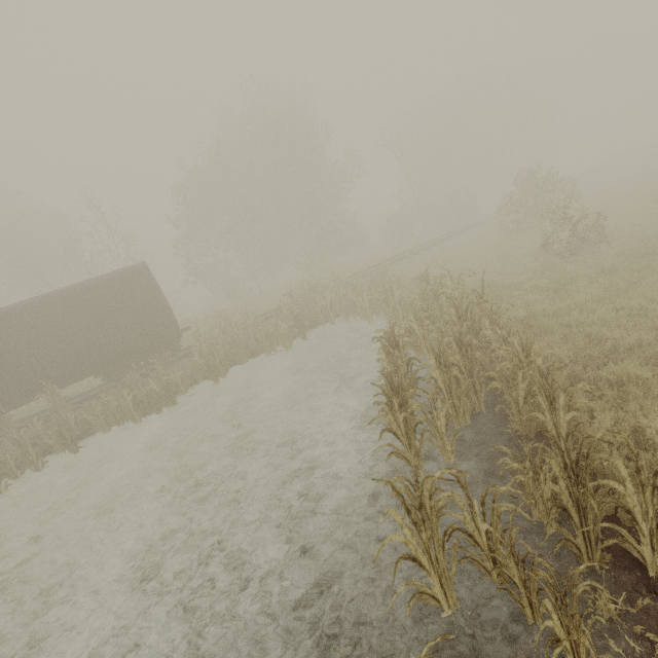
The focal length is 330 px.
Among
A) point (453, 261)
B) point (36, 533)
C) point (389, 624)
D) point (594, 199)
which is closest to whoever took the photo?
point (389, 624)

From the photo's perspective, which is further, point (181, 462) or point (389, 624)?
point (181, 462)

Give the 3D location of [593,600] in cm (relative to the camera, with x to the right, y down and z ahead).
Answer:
(272, 280, 338)

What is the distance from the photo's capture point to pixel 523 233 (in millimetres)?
18328

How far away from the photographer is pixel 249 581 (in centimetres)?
503

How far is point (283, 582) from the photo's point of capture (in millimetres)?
4816

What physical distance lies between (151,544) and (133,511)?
1683mm

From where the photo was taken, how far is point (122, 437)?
1228cm

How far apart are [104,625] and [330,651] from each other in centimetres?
399

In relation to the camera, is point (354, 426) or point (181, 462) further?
point (181, 462)

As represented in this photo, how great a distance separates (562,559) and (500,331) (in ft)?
13.2

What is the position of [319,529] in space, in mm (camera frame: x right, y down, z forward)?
(-161, 3320, 5434)

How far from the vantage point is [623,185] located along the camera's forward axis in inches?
832

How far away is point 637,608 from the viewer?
319 cm

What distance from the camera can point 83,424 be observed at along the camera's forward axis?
43.7 ft

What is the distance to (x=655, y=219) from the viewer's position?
42.9 ft

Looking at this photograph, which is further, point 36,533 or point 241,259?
point 241,259

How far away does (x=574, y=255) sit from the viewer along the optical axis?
41.1 ft

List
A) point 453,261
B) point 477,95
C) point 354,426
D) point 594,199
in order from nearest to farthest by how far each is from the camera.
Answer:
point 354,426 < point 453,261 < point 594,199 < point 477,95

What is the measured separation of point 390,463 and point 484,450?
1685mm

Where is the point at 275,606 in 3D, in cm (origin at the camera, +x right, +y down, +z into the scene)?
(-74, 382, 454)
